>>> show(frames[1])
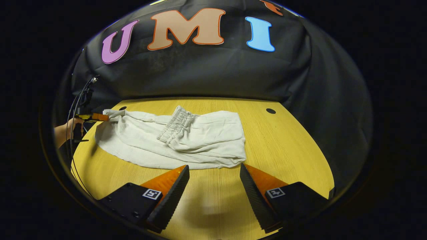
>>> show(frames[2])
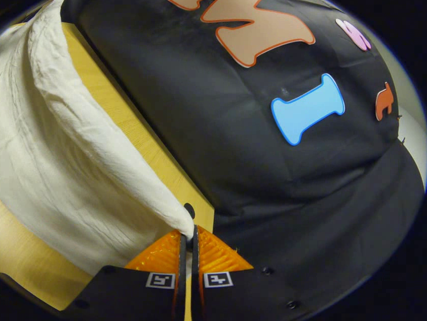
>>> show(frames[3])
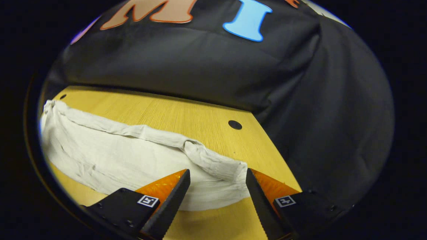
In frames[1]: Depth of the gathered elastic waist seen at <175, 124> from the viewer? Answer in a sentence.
The depth is 284 millimetres.

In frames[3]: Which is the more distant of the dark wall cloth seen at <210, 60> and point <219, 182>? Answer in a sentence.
That's the dark wall cloth seen at <210, 60>.

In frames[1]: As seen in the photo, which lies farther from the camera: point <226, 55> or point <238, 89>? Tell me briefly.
Point <238, 89>, by depth.

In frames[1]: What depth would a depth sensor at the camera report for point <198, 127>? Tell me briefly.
About 337 millimetres from the camera.

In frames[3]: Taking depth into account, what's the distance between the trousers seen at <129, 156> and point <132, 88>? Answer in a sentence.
My estimate is 403 millimetres.

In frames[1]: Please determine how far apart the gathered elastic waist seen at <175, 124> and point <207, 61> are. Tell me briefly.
Around 413 millimetres, point to point.

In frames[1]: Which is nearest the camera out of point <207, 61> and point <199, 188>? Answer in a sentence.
Point <199, 188> is nearer.

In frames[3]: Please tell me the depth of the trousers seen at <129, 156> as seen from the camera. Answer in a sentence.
I'd say 186 millimetres.

